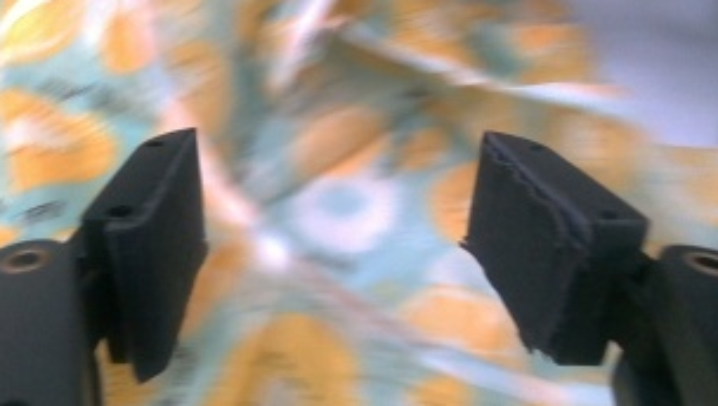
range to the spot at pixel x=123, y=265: 2.9 inches.
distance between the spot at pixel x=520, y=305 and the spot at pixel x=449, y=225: 4.9 inches.
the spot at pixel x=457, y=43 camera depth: 9.9 inches.
